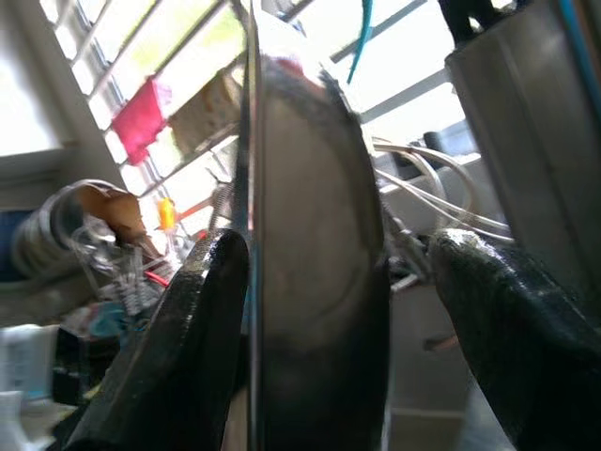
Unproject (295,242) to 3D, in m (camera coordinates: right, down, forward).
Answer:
(-0.001, 0.006, 0.095)

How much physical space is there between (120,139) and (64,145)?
0.298 m

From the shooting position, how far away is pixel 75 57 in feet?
3.460

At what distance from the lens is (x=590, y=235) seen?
0.244 m

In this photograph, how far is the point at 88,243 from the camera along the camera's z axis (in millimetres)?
870

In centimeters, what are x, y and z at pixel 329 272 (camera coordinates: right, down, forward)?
(0.8, 1.4, 9.8)

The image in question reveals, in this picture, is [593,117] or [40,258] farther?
[40,258]

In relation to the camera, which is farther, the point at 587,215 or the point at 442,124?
the point at 442,124

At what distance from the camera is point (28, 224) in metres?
0.985

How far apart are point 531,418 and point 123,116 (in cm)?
109.5

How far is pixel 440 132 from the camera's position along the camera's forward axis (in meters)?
0.559

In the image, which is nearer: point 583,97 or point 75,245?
point 583,97

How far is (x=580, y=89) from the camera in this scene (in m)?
0.223

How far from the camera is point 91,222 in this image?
33.55 inches

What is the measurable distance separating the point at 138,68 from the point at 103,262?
48.4cm

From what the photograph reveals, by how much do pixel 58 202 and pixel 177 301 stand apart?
0.999 m

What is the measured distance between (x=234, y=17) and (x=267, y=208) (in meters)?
0.749

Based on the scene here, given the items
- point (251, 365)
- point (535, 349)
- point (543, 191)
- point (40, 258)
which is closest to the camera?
point (535, 349)

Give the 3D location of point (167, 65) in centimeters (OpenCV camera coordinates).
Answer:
(-30.5, -35.4, 85.9)

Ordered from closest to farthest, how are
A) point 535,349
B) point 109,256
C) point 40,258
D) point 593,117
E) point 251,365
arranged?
point 535,349 < point 251,365 < point 593,117 < point 109,256 < point 40,258

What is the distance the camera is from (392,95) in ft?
1.905

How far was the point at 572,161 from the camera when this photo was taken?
0.237 m
